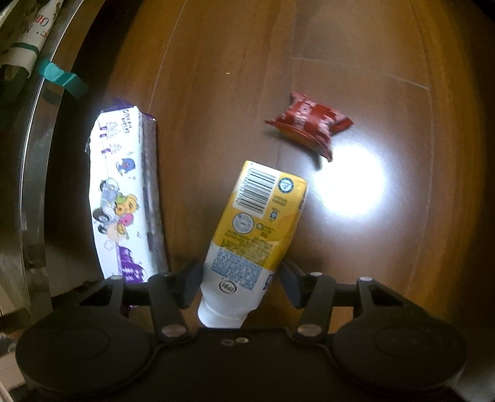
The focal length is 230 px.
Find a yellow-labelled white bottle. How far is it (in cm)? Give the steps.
Pixel: (251, 229)
Edge pixels: (214, 235), (279, 263)
Span in pixels = √((279 − 214)² + (263 − 235)²) = 71 px
Real span ≈ 4.0 cm
Depth = focal length × real span / span in pixels = 230 × 4.0 / 71 = 13.0 cm
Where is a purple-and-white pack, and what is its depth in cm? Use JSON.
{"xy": [124, 192], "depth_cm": 16.5}
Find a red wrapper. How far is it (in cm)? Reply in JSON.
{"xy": [309, 121], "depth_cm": 14.6}
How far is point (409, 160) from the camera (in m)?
0.158
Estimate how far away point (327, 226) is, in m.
0.182
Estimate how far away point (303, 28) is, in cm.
17.2
